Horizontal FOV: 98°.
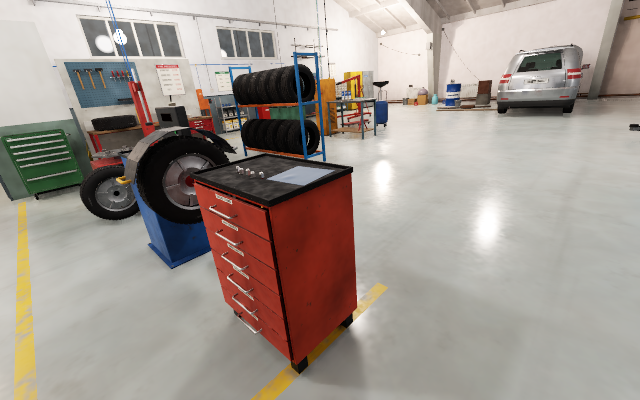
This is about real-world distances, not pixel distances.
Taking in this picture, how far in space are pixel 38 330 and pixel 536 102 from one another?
32.885ft

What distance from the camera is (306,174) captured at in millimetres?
1230

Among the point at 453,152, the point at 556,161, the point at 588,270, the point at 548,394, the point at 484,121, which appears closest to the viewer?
the point at 548,394

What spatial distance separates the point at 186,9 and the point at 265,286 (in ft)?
33.121

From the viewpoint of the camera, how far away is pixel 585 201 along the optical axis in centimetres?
270.3

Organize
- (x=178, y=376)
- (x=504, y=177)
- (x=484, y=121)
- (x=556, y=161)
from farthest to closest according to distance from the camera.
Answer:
1. (x=484, y=121)
2. (x=556, y=161)
3. (x=504, y=177)
4. (x=178, y=376)

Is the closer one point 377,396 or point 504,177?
point 377,396

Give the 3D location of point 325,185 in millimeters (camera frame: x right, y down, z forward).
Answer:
(22, -59, 1138)

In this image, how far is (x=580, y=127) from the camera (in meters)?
5.829

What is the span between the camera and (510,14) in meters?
11.022

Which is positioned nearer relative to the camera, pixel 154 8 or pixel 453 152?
pixel 453 152

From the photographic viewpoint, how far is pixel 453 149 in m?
5.021

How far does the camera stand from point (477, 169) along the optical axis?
3871 mm

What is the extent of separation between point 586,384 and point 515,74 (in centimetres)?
874.5

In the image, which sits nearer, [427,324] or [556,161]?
[427,324]

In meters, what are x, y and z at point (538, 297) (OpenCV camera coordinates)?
(1.275, 0.569, 1.628)

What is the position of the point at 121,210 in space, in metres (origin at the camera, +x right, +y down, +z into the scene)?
(-2.306, 0.122, 3.241)

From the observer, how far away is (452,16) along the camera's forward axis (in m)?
12.194

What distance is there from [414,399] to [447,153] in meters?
4.369

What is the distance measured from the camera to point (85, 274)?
2260 mm

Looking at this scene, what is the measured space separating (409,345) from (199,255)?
5.836ft

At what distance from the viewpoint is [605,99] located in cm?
970.5

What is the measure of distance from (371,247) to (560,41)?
1323.5 cm
